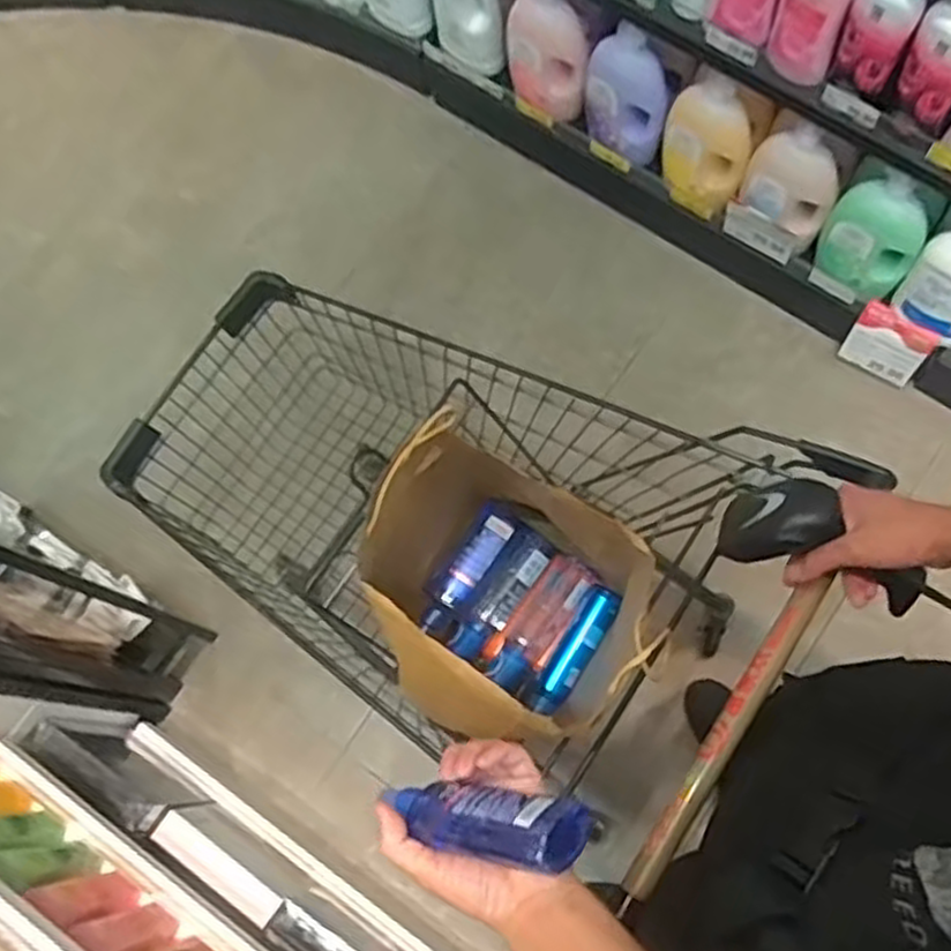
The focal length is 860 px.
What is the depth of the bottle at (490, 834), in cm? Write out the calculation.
Opposite edges: (382, 799), (598, 832)
Physical size ≈ 15.3 cm
Size in pixels = sqrt((598 - 382)^2 + (832 - 799)^2) = 219 px
Distance from the camera = focal length * physical size / size in pixels = 860 * 15.3 / 219 = 60.1 cm
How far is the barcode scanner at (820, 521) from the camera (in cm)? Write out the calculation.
Opposite edges: (726, 506), (925, 575)
Physical size ≈ 18.4 cm
Size in pixels = sqrt((925 - 726)^2 + (575 - 506)^2) = 211 px
Distance from the camera = focal length * physical size / size in pixels = 860 * 18.4 / 211 = 75.0 cm
